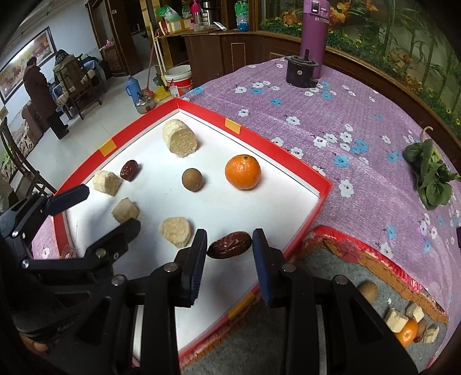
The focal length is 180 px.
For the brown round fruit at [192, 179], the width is 1.0 inches.
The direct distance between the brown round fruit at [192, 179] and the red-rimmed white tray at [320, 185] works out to 5.0 inches.
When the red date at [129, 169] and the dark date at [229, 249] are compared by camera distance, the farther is the red date.
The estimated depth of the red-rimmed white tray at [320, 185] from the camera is 6.4 inches.
